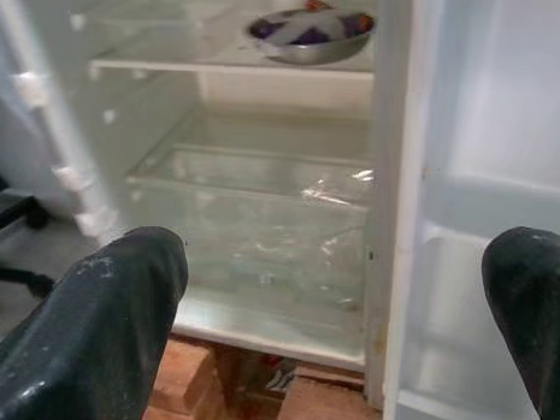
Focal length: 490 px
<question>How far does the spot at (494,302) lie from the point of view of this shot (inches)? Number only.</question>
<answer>3.8</answer>
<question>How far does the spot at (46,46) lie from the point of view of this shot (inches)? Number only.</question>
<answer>23.3</answer>
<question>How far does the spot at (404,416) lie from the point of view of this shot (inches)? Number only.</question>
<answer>20.9</answer>
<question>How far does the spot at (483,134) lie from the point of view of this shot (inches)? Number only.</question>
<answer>14.7</answer>
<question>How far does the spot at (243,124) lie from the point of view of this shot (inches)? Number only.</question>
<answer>35.3</answer>
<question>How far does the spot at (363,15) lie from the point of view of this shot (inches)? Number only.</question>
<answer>24.7</answer>
